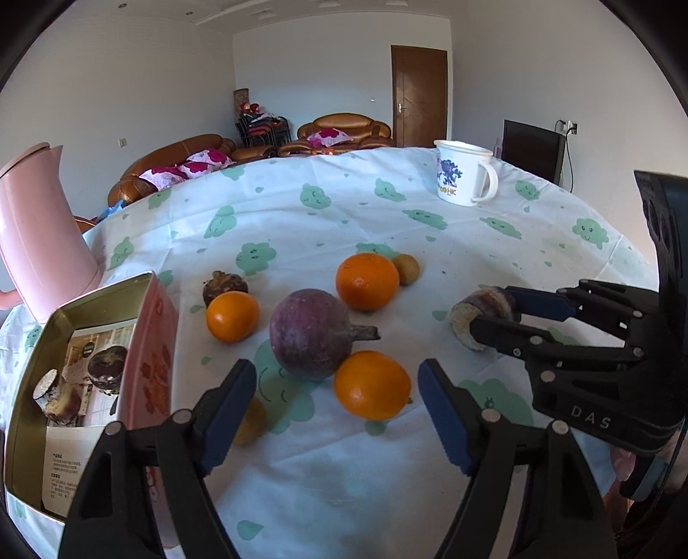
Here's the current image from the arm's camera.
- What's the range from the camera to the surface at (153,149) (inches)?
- 82.3 inches
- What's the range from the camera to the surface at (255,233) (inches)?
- 12.3 inches
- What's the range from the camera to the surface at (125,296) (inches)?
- 7.0 inches
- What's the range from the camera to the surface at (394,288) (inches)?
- 7.6 inches
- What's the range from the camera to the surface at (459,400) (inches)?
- 3.1 inches
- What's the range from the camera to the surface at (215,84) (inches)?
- 106.3 inches
